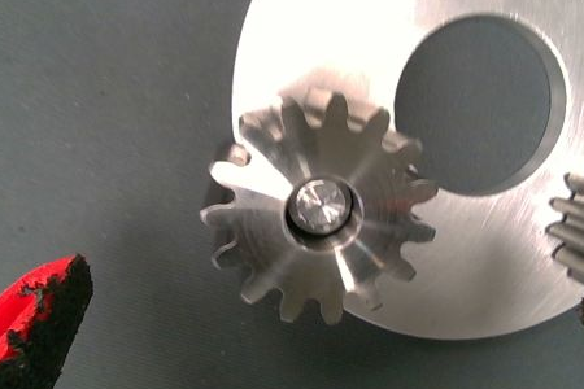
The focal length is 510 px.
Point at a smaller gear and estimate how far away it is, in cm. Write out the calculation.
Pixel: (318, 219)
Edge pixels: (221, 243), (417, 171)
Size in the image = √((417 - 221)² + (243 - 171)²) = 209 px
Real size ≈ 4.5 cm
Distance from the camera = focal length · real size / size in the image = 510 · 4.5 / 209 = 11.0 cm
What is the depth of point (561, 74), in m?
0.144
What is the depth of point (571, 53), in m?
0.141
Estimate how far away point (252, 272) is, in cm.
10.6
